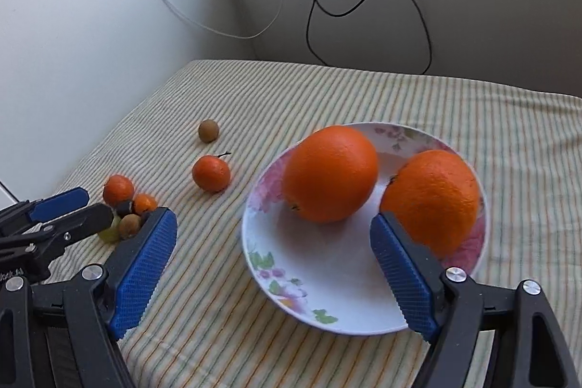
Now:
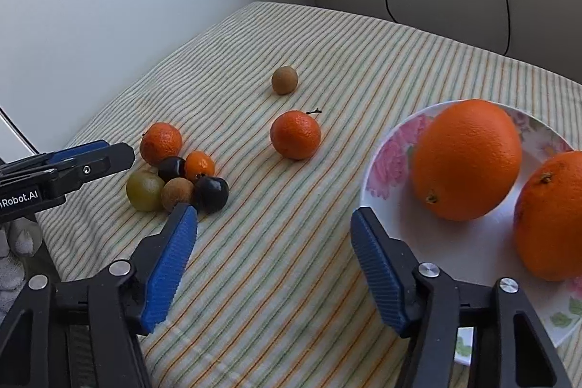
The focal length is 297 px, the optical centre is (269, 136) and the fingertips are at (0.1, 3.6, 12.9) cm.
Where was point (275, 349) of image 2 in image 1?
[200, 329]
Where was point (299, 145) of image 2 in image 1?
[213, 182]
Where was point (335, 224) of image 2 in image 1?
[238, 235]
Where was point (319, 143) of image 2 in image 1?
[230, 177]
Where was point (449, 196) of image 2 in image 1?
[309, 204]
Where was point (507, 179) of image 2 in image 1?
[361, 184]
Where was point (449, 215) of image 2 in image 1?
[315, 219]
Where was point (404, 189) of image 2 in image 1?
[285, 203]
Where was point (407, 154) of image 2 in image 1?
[284, 176]
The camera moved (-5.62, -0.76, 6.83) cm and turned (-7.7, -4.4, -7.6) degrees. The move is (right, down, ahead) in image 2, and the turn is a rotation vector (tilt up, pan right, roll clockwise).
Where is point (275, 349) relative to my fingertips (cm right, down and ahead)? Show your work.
Match in image 1: (200, 329)
Lens distortion: significant, but it mostly cancels in the depth
With the camera's turn undone = (200, 329) rotated by (7.7, 4.4, 7.6) degrees = (207, 266)
Parallax in y = 266 − 349 = -83 px
Pixels from centre = 266 − 136 = 130 px
Depth = (focal length × move down − pixels from centre × move ahead) ÷ parallax = (297 × (-0.76) − 130 × 6.83) ÷ (-83) = (-225.72 − 887.9) ÷ (-83) = -1113.62 ÷ (-83) = 13.4 cm
Right of the camera ≈ 0.3 cm
Down from the camera ≈ 12.0 cm
Offset = (right, down, depth) − fingertips = (0.3, 12.0, 13.4) − (0.1, 3.6, 12.9) = (0.2, 8.4, 0.5) cm
Between the fingers? no
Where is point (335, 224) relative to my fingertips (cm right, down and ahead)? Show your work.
Match in image 1: (238, 235)
Lens distortion: too large to triangulate
Estimated depth ≈ 17.6 cm
Right of the camera ≈ 4.1 cm
Down from the camera ≈ 5.5 cm
Offset = (right, down, depth) − fingertips = (4.1, 5.5, 17.6) − (0.1, 3.6, 12.9) = (4.0, 1.9, 4.7) cm
Between the fingers? no
